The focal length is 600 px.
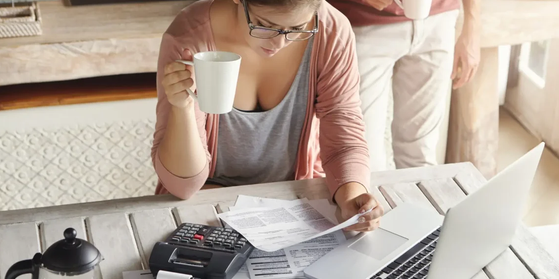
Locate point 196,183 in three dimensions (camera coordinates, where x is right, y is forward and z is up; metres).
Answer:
(-0.17, 1.23, -0.09)

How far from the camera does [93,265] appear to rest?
774 millimetres

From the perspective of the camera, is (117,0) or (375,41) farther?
(117,0)

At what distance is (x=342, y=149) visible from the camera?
52.3 inches

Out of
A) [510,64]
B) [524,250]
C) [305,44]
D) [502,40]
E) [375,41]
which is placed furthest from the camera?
[510,64]

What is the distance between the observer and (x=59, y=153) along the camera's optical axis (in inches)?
89.2

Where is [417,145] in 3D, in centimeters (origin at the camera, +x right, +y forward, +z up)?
(51, 219, -2)

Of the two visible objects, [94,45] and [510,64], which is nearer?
[94,45]

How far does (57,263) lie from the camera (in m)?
0.75

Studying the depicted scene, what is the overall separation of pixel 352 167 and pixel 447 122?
1.41 m

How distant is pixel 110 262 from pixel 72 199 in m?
1.45

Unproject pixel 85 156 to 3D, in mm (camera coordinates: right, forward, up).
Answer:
(-748, 2317, -67)

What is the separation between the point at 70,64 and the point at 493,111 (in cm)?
167

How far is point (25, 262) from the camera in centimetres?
79

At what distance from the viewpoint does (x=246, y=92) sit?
1.36 meters

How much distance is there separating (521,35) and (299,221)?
1.65 metres

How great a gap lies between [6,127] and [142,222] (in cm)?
130

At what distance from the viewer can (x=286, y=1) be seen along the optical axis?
1.09m

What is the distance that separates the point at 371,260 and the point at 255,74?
1.75ft

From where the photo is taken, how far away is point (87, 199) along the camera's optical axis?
7.78 ft

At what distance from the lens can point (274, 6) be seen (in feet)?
3.59

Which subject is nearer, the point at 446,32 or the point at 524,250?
the point at 524,250

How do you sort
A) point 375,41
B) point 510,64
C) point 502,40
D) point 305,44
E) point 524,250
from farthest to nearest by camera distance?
point 510,64 → point 502,40 → point 375,41 → point 305,44 → point 524,250
